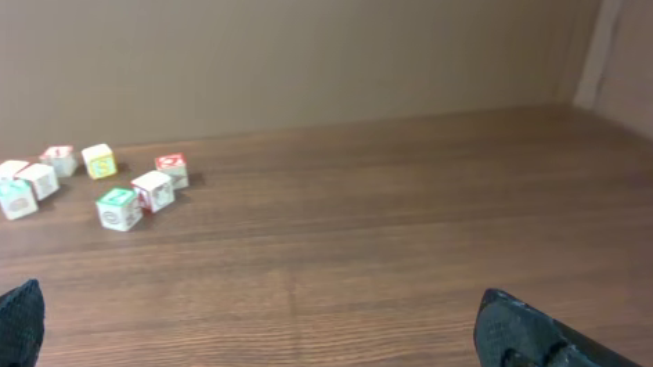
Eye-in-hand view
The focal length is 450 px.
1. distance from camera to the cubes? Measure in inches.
approximately 16.9 inches
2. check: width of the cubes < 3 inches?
yes
